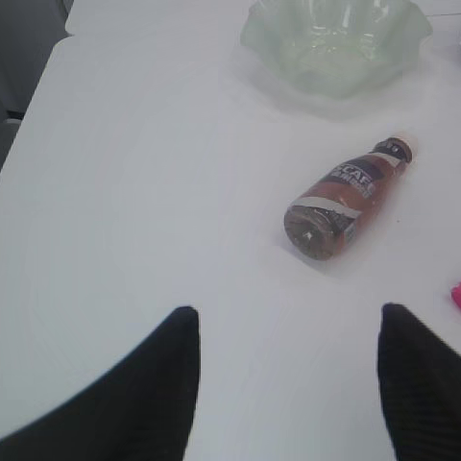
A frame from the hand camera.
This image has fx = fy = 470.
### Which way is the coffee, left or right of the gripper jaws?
Right

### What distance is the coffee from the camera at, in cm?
38.4 cm

